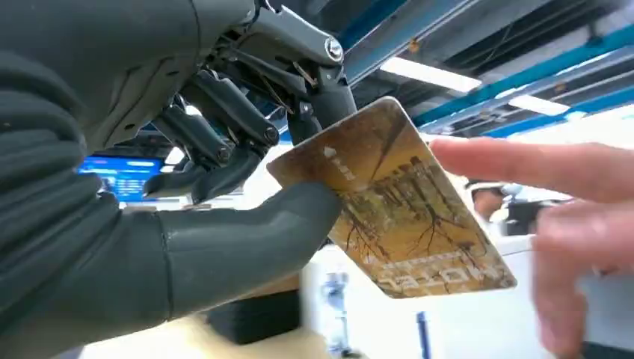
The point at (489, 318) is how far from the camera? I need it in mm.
approximately 361 mm
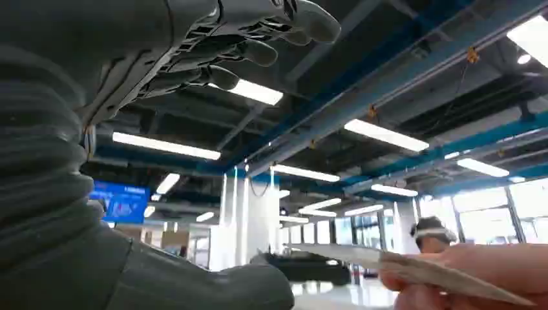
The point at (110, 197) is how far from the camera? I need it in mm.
approximately 5012 mm
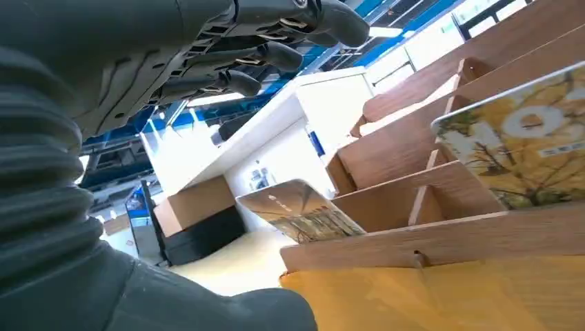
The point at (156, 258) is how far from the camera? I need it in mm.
approximately 1242 mm
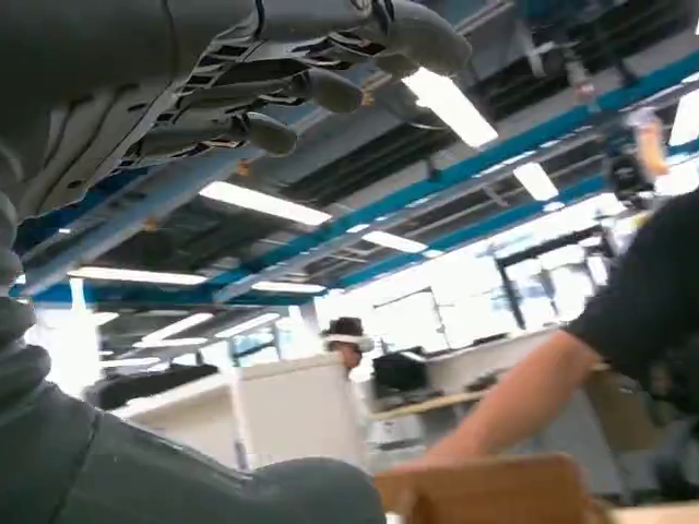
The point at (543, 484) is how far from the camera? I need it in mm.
approximately 240 mm
